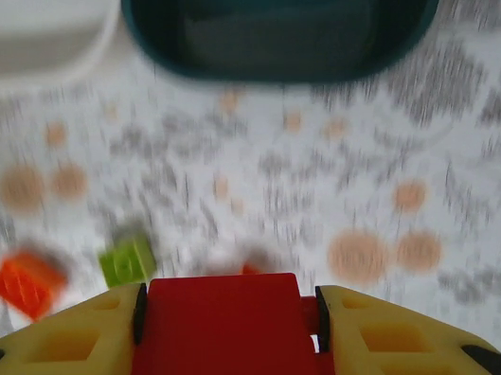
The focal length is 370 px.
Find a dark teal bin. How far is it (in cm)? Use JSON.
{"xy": [233, 8], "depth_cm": 25.5}
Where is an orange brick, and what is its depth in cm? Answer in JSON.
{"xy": [26, 280], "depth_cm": 27.2}
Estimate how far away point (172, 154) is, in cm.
27.1
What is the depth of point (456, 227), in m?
0.244
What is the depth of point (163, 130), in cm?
27.1
